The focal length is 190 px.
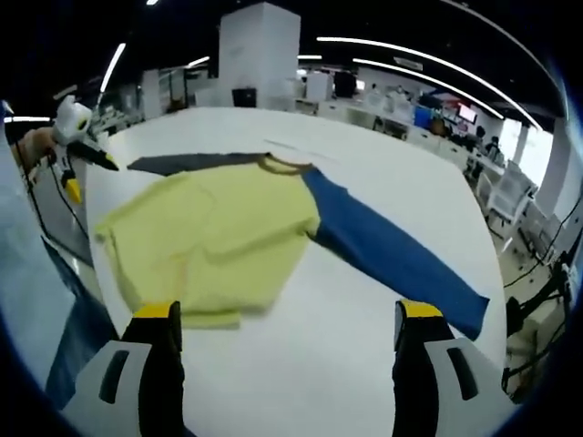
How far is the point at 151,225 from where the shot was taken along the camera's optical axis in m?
0.262

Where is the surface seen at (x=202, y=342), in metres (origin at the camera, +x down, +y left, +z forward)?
(0.121, 0.083, 0.146)

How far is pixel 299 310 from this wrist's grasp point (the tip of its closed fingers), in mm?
69

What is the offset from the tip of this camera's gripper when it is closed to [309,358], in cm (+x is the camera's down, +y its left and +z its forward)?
(7.4, -0.9, 1.6)

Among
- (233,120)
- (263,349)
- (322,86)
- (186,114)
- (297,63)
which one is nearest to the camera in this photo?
(263,349)

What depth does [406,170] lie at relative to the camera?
1.644 feet

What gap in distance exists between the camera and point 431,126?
5.192 ft

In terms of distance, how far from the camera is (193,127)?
821 millimetres

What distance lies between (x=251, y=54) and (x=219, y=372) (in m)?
3.367

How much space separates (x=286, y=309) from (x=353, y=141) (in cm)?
66.6

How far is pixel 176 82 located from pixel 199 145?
7.701 metres

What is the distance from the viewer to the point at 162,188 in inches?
13.65

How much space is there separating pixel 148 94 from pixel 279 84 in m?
5.502

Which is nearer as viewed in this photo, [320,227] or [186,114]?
[320,227]

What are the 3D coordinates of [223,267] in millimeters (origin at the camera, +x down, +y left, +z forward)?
(58, 77, 218)

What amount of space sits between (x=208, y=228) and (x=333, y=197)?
22.0 cm

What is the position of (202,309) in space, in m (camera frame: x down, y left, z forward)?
(0.095, 0.089, 0.172)

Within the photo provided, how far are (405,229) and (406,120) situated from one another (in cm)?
225.1

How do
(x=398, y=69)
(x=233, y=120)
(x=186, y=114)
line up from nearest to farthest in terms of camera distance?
(x=233, y=120) < (x=186, y=114) < (x=398, y=69)

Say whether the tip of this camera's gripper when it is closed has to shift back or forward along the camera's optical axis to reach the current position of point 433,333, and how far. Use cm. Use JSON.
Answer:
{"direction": "back", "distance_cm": 6.8}

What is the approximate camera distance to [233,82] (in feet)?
8.383

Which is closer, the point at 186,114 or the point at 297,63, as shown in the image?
the point at 186,114

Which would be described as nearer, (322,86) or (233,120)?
(233,120)

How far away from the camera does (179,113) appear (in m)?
1.363

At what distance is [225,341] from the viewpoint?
0.494 ft

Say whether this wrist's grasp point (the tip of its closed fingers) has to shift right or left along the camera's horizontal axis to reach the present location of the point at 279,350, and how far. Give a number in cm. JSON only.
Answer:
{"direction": "left", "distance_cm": 1.9}

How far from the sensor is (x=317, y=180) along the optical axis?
383 millimetres
